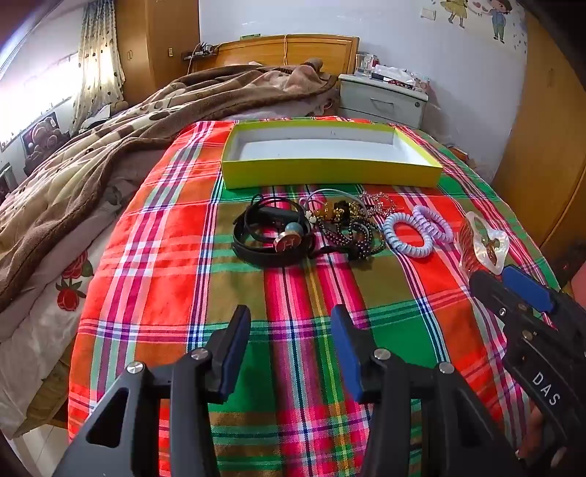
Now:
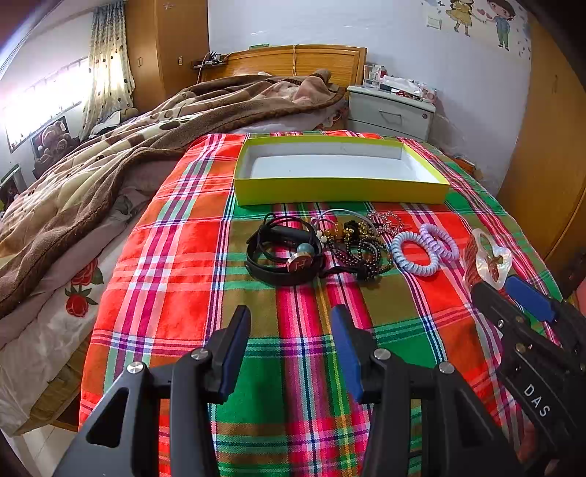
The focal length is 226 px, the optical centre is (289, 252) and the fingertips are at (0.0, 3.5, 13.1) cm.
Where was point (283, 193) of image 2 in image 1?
[272, 175]
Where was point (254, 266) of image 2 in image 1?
[241, 248]
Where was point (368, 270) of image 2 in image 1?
[359, 250]
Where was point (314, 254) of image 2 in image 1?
[303, 233]
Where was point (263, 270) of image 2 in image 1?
[250, 251]
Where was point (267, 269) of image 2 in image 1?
[254, 249]
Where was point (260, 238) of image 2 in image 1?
[247, 219]
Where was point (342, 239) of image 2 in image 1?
[332, 220]
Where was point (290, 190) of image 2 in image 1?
[278, 172]
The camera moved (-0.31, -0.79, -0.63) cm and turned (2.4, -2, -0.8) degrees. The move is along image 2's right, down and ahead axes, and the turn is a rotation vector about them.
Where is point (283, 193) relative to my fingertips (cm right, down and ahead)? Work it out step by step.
Same point in image 1: (272, 175)
Lens distortion: small
With the camera's turn undone = (272, 175) rotated by (-2.4, 2, 0.8) degrees = (281, 185)
Parallax in y = 185 - 193 = -8 px, too small to triangulate
Estimated depth ~ 23.8 cm
Right of the camera ~ -0.7 cm
Down from the camera ~ -6.4 cm
Offset = (right, down, depth) - fingertips = (-0.7, -6.4, 23.8) - (0.0, 3.5, 13.1) = (-0.7, -9.9, 10.7) cm
Would the fingertips close on that exact spot? no
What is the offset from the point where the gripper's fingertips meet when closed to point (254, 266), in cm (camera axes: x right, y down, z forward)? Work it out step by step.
Same point in image 1: (241, 248)
Lens distortion: small
With the camera's turn undone = (241, 248) rotated by (-2.4, 2, 0.8) degrees = (249, 257)
Parallax in y = 257 - 266 = -9 px, too small to triangulate
Estimated depth ~ 17.4 cm
Right of the camera = (x - centre x) * depth / focal length = (254 - 289) * 17.4 / 226 = -2.7 cm
Down from the camera = (y - centre y) * depth / focal length = (266 - 252) * 17.4 / 226 = 1.1 cm
Offset = (right, down, depth) - fingertips = (-2.7, 1.1, 17.4) - (0.0, 3.5, 13.1) = (-2.7, -2.4, 4.3) cm
Would the fingertips close on that exact spot? no
